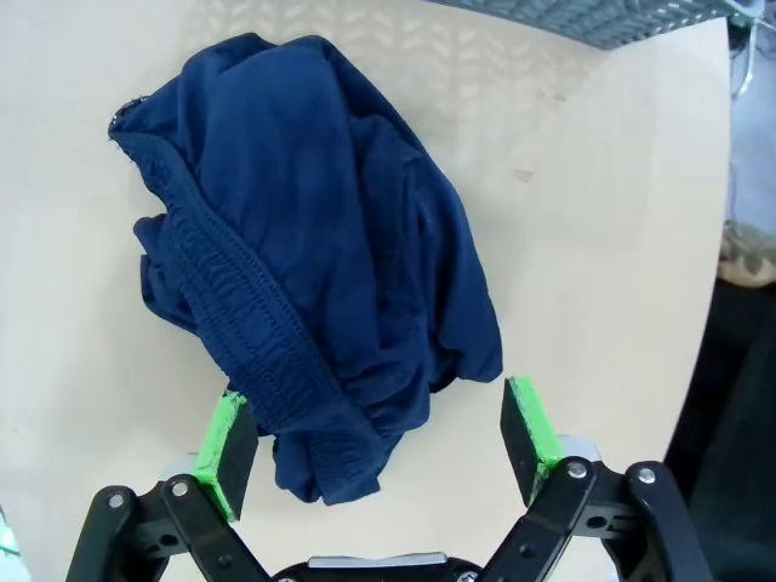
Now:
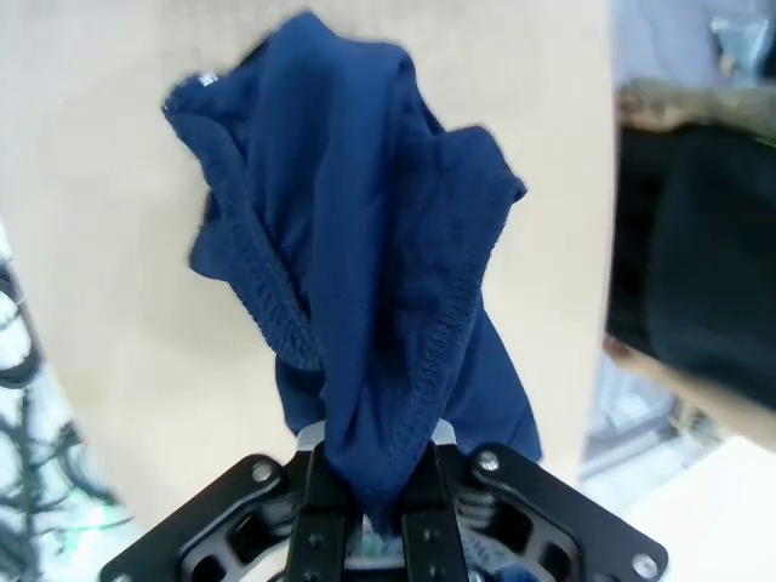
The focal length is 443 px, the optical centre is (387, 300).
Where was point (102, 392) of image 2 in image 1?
[16, 431]
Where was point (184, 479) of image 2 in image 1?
hidden
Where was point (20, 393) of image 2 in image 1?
out of view
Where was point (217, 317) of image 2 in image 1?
[156, 400]
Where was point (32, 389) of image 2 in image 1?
out of view
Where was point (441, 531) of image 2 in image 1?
on the gripper
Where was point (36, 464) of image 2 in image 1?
out of view
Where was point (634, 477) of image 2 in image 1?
out of view
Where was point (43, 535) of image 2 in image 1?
out of view
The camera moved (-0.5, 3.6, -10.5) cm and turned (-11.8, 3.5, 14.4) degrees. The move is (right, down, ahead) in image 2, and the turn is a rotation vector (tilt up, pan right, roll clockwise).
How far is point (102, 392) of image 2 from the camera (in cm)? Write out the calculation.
Match in image 1: (16, 431)
Lens distortion: too large to triangulate
Estimated depth: about 36.2 cm
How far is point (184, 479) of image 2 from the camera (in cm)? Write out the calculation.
Match in image 1: hidden, so can't triangulate
Estimated depth: about 42.0 cm
